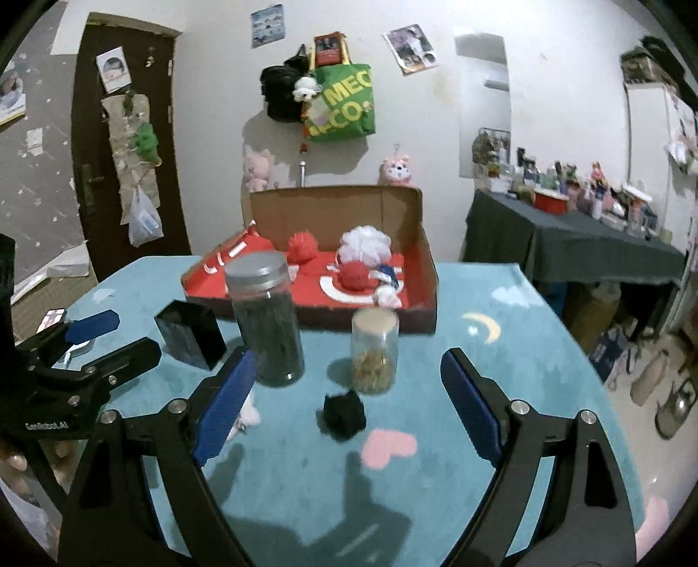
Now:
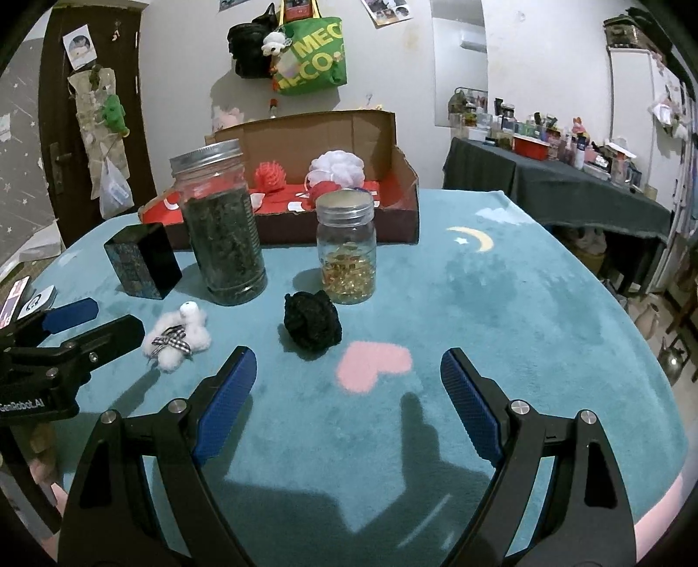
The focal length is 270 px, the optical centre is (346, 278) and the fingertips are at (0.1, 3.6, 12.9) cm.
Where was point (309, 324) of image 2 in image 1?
[343, 420]
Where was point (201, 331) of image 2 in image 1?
[253, 411]
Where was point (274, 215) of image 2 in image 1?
[312, 307]
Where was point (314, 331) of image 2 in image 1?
[347, 426]
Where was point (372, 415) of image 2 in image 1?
[384, 485]
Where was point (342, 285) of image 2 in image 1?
[369, 383]
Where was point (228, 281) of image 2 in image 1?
[275, 371]
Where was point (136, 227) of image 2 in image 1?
[185, 306]
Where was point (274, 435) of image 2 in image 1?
[313, 495]
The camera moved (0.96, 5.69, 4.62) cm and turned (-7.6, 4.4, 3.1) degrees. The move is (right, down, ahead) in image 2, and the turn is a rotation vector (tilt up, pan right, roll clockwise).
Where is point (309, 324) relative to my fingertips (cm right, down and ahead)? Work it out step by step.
In image 1: (343, 420)
Lens distortion: too large to triangulate
Depth by eye ~ 14.8 cm
Right of the camera = (x - centre x) * depth / focal length = (309 - 346) * 14.8 / 270 = -2.0 cm
Down from the camera = (y - centre y) * depth / focal length = (324 - 278) * 14.8 / 270 = 2.5 cm
Offset = (right, down, depth) - fingertips = (-2.0, 2.5, 14.8) - (0.1, 3.6, 12.9) = (-2.1, -1.1, 1.9) cm
Between the fingers? no
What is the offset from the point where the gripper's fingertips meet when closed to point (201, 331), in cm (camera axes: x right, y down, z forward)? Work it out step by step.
In image 1: (253, 411)
Lens distortion: too large to triangulate
Depth by eye ~ 16.3 cm
Right of the camera ~ -9.9 cm
Down from the camera ~ 3.6 cm
Offset = (right, down, depth) - fingertips = (-9.9, 3.6, 16.3) - (0.1, 3.6, 12.9) = (-10.0, 0.0, 3.4) cm
Between the fingers? no
